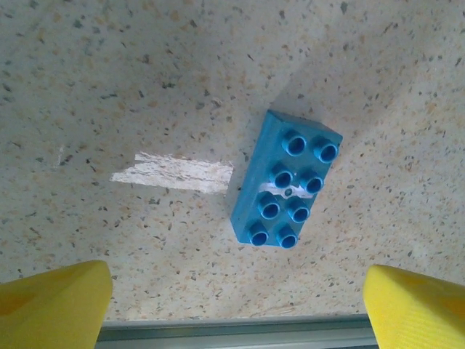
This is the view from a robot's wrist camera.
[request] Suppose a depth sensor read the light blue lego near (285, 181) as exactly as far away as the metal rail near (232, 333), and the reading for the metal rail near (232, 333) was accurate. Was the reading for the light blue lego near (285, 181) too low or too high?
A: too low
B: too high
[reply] B: too high
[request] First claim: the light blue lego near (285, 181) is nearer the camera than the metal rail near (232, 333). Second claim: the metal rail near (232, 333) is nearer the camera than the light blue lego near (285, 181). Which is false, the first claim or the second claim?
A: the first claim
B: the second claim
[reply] B: the second claim
